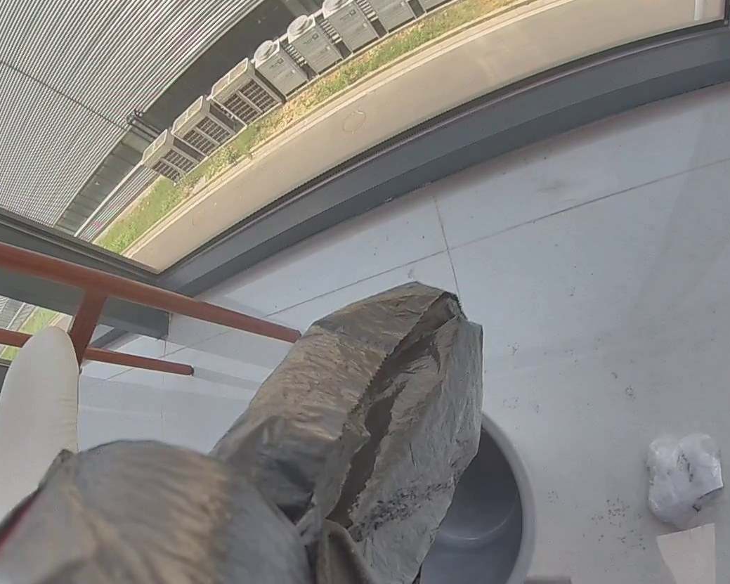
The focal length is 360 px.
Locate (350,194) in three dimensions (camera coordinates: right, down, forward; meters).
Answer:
(-0.024, -0.180, 0.672)

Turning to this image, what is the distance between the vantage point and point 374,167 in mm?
666

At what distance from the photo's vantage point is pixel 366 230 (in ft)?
2.276

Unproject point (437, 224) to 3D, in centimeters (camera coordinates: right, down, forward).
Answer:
(12.3, -11.4, 62.3)

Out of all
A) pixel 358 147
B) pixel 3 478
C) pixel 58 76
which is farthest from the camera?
pixel 358 147

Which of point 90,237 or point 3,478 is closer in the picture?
point 3,478

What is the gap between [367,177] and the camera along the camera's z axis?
2.186 feet

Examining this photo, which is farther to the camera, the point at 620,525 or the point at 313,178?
the point at 313,178

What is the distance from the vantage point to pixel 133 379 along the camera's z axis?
0.955 m

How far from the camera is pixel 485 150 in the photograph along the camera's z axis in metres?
0.594

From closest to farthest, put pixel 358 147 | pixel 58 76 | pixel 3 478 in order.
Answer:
pixel 3 478
pixel 58 76
pixel 358 147

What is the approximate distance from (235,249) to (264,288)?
0.378ft

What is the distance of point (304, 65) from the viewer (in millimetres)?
547

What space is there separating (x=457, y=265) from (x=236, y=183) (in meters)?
0.465

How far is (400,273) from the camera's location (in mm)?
627

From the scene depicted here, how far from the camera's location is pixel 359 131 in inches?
25.36

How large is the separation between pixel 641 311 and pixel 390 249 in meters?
0.402

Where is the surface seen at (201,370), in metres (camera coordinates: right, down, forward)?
(-0.389, 0.184, 0.804)

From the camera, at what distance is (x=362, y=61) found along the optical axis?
53.8 centimetres

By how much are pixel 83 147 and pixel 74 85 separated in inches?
5.54

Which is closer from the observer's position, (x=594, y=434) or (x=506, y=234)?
(x=594, y=434)

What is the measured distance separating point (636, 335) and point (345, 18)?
0.596 m

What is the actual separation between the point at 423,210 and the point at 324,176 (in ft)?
0.706
